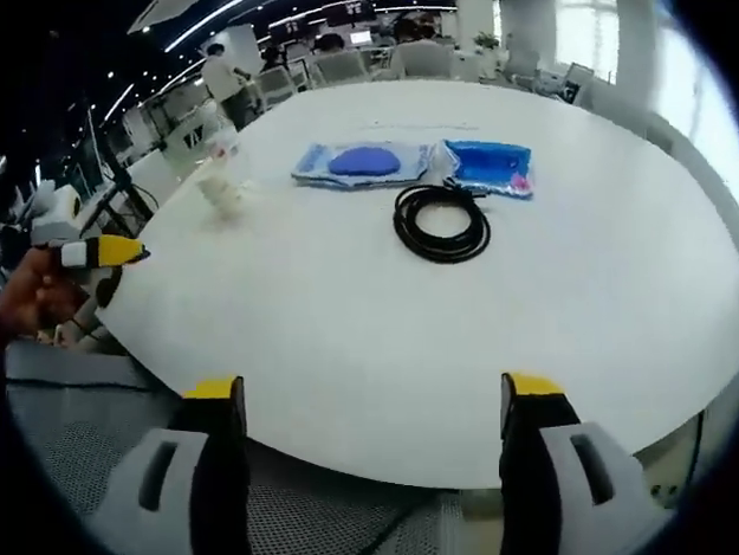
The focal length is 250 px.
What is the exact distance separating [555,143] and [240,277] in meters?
0.634

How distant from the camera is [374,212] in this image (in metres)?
0.296

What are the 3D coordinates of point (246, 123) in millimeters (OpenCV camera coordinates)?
(-1793, -2223, 2808)

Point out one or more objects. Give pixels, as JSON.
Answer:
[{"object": "black coiled cable", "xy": [441, 224]}]

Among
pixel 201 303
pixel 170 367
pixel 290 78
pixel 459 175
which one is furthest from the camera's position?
pixel 290 78

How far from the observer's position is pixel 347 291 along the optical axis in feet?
0.775

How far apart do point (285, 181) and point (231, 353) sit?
0.939ft

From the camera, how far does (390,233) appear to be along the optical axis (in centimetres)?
27.2

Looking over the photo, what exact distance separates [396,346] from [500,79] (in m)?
3.000

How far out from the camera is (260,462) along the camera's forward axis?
15.0cm

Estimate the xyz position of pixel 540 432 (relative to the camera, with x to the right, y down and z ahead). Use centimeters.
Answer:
(5.9, 5.4, 5.9)

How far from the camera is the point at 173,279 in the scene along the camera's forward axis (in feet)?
0.941

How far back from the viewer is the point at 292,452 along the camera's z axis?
0.506 feet

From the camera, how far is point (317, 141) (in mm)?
462

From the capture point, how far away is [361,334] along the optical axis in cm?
20.9

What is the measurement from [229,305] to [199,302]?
2.18 inches

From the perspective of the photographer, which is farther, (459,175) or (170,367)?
(459,175)

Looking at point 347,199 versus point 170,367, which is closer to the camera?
point 170,367
